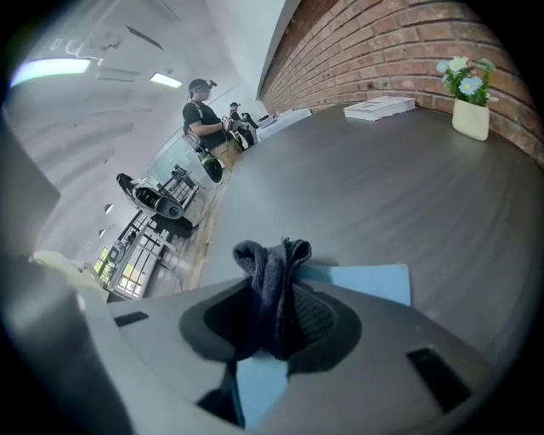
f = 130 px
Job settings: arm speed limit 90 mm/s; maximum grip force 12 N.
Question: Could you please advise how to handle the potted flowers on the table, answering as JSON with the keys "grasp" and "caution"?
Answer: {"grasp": "hold the pale pot gently by its sides", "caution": "keep it upright and avoid squeezing the flowers"}

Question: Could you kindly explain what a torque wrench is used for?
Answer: A torque wrench is used to tighten a nut or bolt to a specific torque.

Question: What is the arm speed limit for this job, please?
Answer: 90 mm/s

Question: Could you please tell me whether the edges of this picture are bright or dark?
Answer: Dark, especially at the corners

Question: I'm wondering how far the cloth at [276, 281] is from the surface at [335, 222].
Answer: ~0.108 m

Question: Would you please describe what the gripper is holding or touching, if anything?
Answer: The gripper is holding a bunched-up dark cloth between its fingers.

